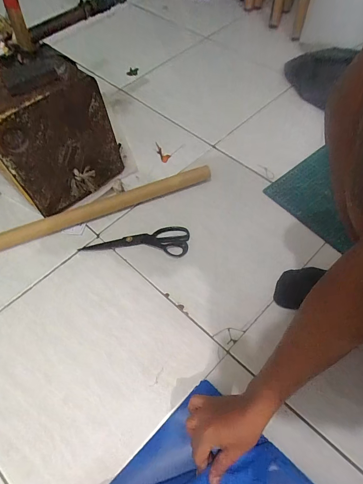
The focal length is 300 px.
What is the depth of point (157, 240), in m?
0.663
